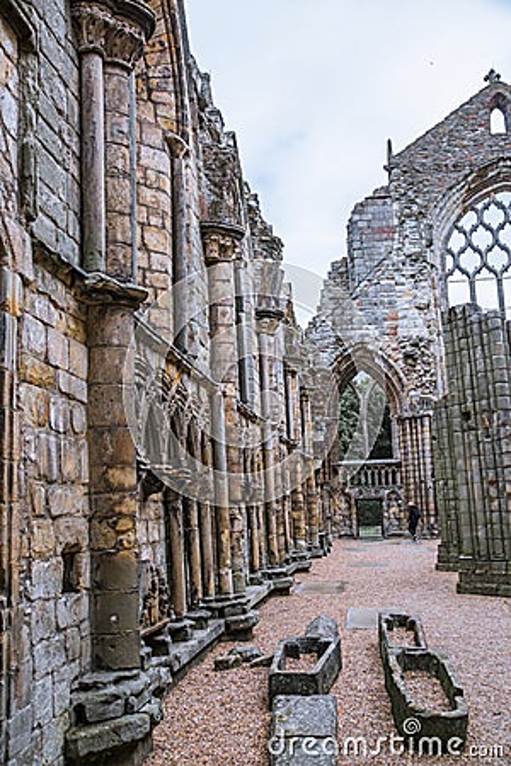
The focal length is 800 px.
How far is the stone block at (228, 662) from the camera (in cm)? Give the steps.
Opposite edges: (213, 666), (242, 659)
True size: about 23.9 cm
Apparent size = sqrt((242 - 213)^2 + (666 - 659)^2) = 30 px
Depth = focal length * true size / apparent size = 800 * 23.9 / 30 = 637.3 cm
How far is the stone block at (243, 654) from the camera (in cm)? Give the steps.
Opposite edges: (228, 654), (261, 652)
True size: about 28.6 cm
Apparent size = sqrt((261 - 228)^2 + (654 - 652)^2) = 33 px
Depth = focal length * true size / apparent size = 800 * 28.6 / 33 = 693.3 cm
